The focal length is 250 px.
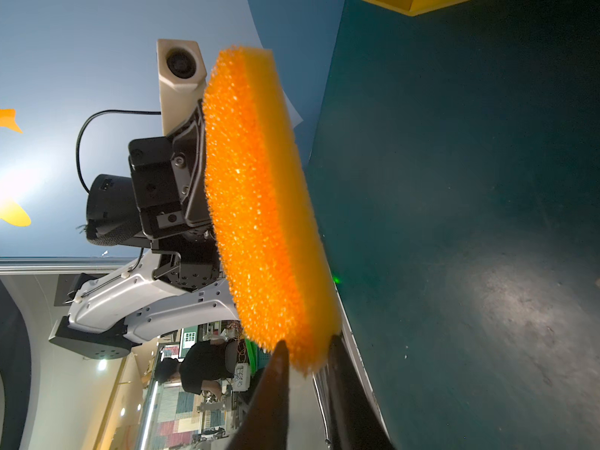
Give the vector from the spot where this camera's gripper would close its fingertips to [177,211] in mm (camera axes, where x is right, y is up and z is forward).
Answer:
(-90, 54, 88)

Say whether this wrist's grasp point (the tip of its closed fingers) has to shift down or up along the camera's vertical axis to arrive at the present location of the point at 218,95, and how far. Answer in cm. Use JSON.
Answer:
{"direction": "up", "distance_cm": 9.4}

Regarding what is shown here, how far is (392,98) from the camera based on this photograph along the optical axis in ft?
0.968

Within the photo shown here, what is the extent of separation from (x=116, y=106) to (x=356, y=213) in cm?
53.7

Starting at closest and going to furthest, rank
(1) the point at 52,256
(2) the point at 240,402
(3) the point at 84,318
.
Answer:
(3) the point at 84,318, (1) the point at 52,256, (2) the point at 240,402

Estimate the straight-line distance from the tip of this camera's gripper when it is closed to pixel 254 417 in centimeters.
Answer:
3.6

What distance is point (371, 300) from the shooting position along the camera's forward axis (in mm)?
331

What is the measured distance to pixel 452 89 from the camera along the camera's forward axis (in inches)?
8.41

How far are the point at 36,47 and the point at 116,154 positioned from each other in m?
0.207

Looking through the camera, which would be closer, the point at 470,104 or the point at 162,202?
the point at 162,202

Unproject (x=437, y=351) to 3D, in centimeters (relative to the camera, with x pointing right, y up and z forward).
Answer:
(12.3, -10.4, 23.1)

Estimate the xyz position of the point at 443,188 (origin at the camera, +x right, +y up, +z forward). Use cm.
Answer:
(13.0, 3.2, 22.4)

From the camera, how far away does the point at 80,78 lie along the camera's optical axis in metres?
0.480

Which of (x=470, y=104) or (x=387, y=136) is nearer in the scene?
(x=470, y=104)

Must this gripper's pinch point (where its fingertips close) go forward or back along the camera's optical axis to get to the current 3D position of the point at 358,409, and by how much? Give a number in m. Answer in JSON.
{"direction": "back", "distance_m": 0.032}

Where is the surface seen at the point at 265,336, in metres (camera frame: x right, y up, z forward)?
(-0.014, -0.044, 0.110)

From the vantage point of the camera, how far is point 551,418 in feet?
0.499

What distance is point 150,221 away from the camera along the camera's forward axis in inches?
7.35

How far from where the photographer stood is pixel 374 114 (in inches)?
13.10

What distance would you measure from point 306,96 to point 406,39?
331 mm

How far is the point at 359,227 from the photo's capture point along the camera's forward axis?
1.203ft

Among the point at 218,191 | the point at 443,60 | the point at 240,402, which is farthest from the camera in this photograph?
the point at 240,402

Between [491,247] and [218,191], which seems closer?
[218,191]

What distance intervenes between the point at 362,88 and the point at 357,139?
7.0 cm

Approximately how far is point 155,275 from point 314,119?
466 millimetres

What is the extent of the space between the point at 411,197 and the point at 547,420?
17.6 cm

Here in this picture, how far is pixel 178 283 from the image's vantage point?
1.176 ft
